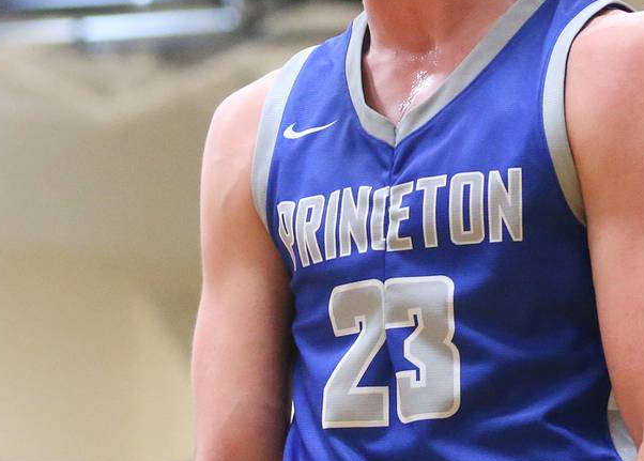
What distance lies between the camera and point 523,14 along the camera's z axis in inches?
94.8

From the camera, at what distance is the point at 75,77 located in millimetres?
17615

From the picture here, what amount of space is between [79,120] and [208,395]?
53.1 ft

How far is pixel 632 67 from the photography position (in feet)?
7.32

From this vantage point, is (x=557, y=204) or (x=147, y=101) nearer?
(x=557, y=204)

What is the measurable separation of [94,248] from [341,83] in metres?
16.5

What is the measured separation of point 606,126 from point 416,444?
389mm

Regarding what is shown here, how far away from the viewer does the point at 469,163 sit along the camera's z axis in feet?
7.50

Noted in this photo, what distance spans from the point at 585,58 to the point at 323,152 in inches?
13.1

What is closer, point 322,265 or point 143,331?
point 322,265

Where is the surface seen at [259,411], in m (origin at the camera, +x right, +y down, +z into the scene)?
(-0.07, 0.21, 2.48)

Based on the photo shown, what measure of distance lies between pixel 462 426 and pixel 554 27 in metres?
0.46

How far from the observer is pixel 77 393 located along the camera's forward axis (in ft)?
61.3

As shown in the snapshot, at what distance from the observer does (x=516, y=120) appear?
228 centimetres

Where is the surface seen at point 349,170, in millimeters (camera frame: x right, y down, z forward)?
(30, -66, 2381)

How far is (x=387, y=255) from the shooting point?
91.3 inches

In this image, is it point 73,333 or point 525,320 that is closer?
point 525,320

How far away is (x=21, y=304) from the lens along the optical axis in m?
18.5

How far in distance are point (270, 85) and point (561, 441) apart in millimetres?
615

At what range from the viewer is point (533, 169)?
7.38 feet

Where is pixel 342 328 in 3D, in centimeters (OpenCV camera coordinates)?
(2, 11, 237)
